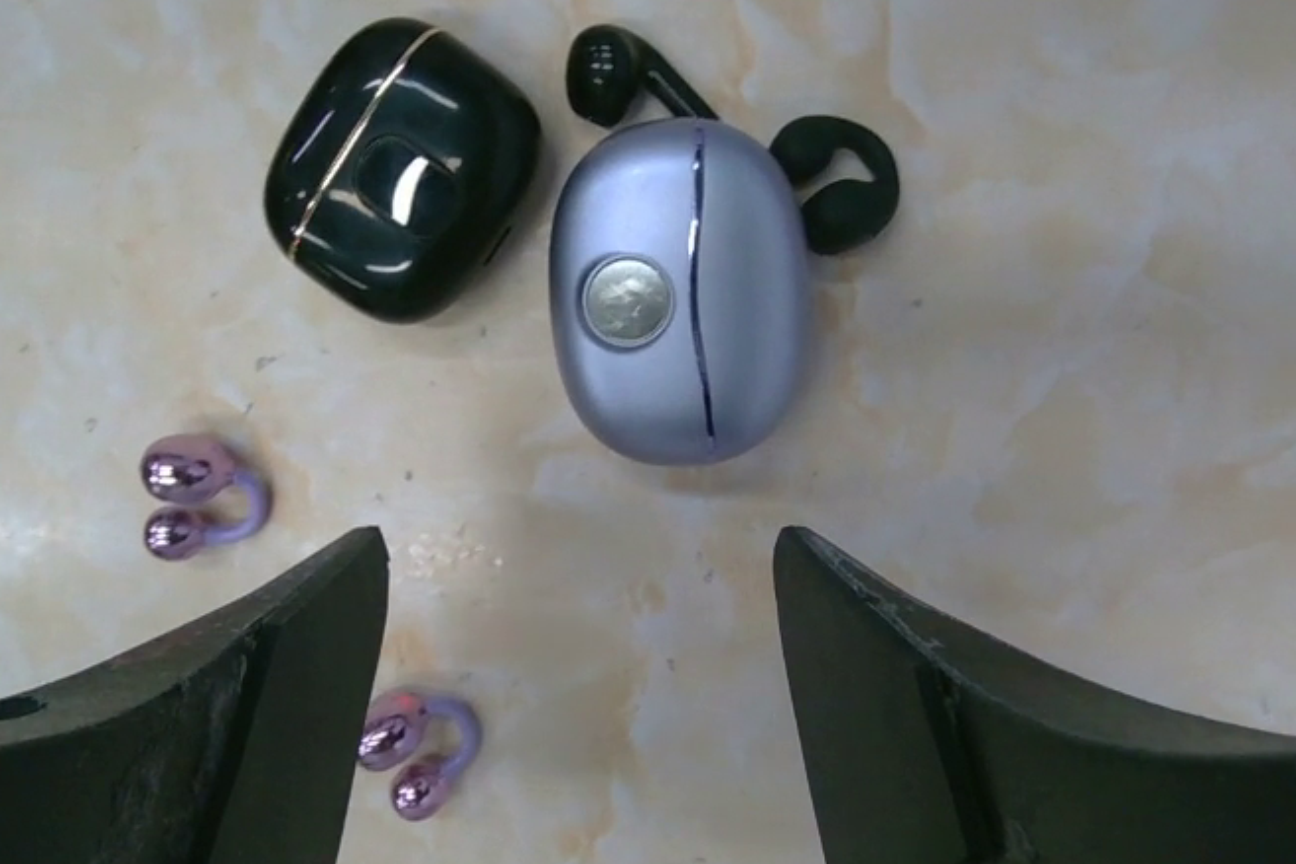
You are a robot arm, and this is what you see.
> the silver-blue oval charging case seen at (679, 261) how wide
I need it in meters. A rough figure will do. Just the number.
0.05
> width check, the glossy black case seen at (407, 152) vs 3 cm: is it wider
yep
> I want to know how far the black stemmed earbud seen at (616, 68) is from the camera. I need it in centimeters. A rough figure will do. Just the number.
16
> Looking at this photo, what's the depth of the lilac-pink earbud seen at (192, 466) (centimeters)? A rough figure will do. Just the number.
18
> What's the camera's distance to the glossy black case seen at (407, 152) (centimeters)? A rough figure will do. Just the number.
15
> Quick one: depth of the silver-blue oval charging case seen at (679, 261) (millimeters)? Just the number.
147
